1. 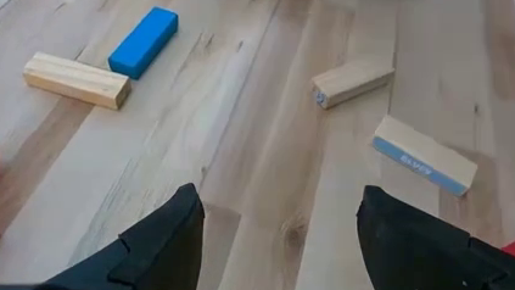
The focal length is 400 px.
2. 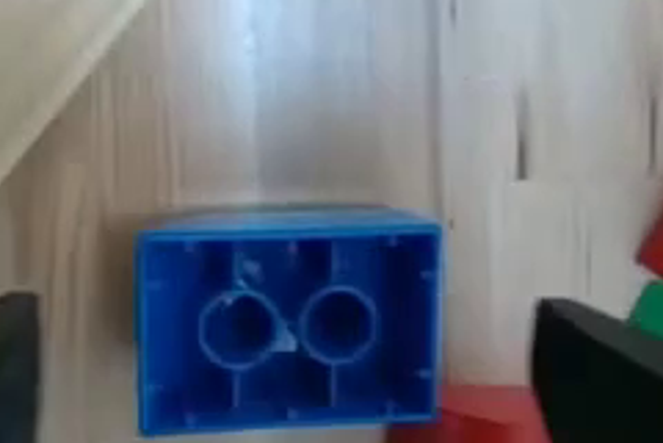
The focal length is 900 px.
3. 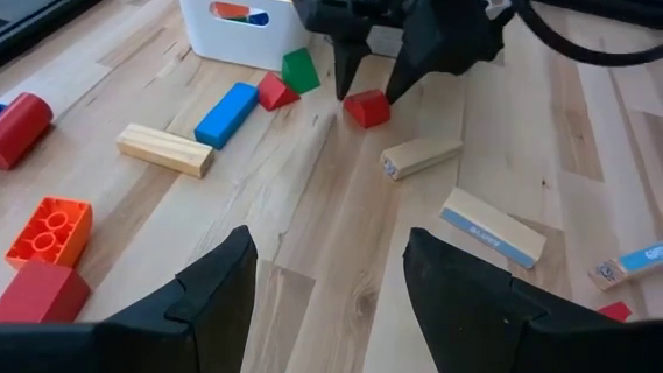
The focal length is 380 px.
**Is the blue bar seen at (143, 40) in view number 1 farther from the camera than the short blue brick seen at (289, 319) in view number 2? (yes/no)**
Yes

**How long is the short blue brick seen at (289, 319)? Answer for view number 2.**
4.7 centimeters

